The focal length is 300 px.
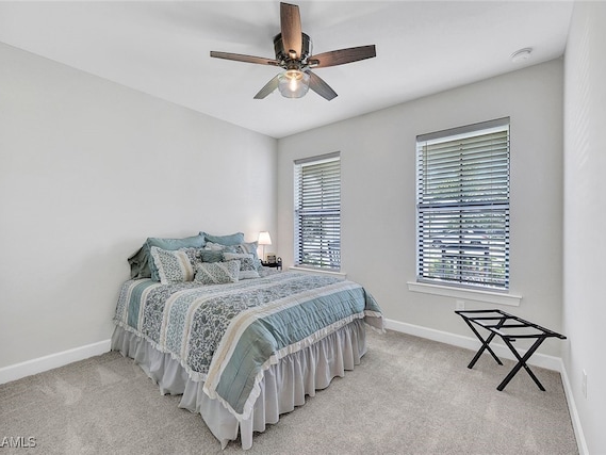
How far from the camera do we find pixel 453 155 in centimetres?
325

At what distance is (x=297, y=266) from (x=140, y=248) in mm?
2289

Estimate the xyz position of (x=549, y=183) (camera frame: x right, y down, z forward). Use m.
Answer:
(2.18, -0.39, 2.67)

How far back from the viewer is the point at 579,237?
186cm

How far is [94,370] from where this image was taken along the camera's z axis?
8.71 feet

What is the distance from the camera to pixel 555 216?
265cm

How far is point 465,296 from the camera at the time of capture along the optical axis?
3120 mm

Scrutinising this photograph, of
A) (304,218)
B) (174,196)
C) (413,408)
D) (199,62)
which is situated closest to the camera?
(413,408)

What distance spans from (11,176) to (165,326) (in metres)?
1.79

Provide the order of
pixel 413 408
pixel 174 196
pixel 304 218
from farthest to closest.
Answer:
pixel 304 218
pixel 174 196
pixel 413 408

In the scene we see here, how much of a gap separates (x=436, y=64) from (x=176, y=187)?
120 inches

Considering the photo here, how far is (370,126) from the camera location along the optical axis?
3.88 metres

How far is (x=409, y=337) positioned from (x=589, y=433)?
1.91 m

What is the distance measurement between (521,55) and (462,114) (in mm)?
683

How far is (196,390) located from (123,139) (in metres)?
2.60

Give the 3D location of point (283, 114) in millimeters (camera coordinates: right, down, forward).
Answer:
(-250, -1477, 3944)

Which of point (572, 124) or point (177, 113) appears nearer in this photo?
point (572, 124)

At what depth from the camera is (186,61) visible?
269 centimetres

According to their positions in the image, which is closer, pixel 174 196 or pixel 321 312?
pixel 321 312

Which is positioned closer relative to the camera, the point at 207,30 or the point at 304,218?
the point at 207,30

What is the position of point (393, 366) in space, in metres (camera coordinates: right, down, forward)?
(0.82, 1.25, 2.72)

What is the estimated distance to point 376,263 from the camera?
3.82 m

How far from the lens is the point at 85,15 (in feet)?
7.00
